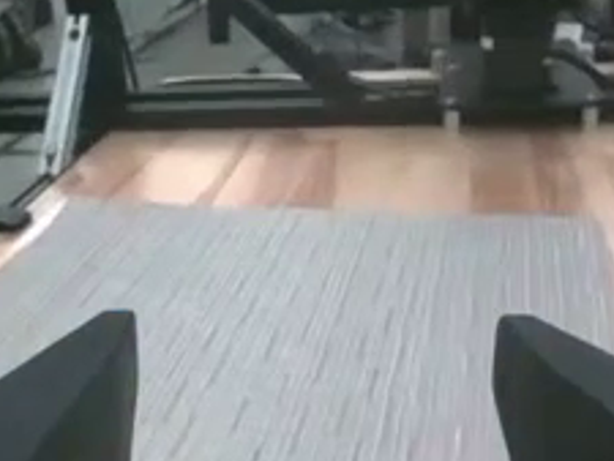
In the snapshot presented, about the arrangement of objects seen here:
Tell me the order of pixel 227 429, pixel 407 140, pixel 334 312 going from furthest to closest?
pixel 407 140 > pixel 334 312 > pixel 227 429

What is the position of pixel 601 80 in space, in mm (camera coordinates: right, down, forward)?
(243, -126, 755)

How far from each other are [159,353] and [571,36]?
19.91 inches

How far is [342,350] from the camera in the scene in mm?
446

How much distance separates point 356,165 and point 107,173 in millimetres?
198

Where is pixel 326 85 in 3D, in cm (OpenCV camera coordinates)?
(1.6, -13.0, 79.4)

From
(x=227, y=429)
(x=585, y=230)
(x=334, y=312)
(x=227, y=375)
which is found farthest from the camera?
(x=585, y=230)

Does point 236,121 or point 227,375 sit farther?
point 236,121

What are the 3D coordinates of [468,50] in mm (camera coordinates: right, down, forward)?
(135, -153, 760)

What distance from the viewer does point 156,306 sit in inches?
19.42

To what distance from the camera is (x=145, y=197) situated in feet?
2.127

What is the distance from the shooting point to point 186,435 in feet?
1.275

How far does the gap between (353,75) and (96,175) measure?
26.5cm

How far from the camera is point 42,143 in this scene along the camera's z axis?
783 mm

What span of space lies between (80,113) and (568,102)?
1.357 feet

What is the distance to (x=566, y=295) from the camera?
490 millimetres

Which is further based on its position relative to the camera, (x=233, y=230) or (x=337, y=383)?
(x=233, y=230)

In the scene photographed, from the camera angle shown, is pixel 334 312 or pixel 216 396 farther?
pixel 334 312

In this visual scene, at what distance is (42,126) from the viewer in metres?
0.800

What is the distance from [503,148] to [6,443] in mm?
664

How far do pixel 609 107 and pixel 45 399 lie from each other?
726 mm

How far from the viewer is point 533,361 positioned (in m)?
0.097

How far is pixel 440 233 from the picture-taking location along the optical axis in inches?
22.45
